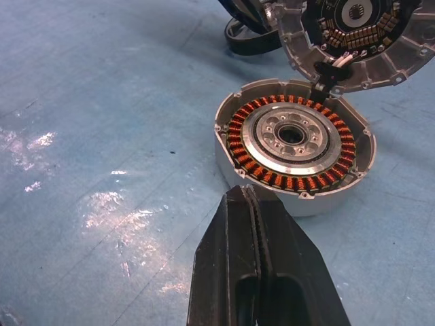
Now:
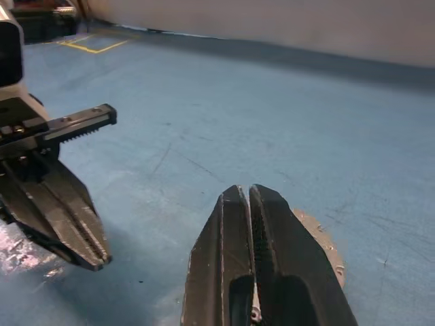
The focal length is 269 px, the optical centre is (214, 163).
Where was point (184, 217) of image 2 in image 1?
[213, 96]
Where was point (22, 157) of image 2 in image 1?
moved
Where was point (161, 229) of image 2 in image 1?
[187, 105]
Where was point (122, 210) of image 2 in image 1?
[141, 83]
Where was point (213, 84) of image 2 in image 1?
out of view
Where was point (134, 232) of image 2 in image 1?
[156, 106]
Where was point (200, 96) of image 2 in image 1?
out of view
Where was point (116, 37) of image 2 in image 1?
out of view
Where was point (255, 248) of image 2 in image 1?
on the gripper
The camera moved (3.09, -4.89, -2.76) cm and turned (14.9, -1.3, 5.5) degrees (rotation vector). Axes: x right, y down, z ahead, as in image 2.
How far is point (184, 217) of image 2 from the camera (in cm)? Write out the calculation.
Same point in image 1: (213, 96)
Lens distortion: small
With the camera's turn undone = (213, 96) rotated by (-14.9, 1.3, -5.5) degrees = (216, 167)
Disparity in y = 167 - 217 = -50 px
Pixels from centre = 167 - 163 = 4 px
Depth = (focal length * move down - pixels from centre * move ahead) / disparity = (269 * (-4.89) - 4 * (-2.76)) / (-50) = (-1315.41 - (-11.04)) / (-50) = -1304.37 / (-50) = 26.1 cm
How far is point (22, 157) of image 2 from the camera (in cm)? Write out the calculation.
Same point in image 1: it moved, so can't triangulate
Estimated depth ~ 14.1 cm
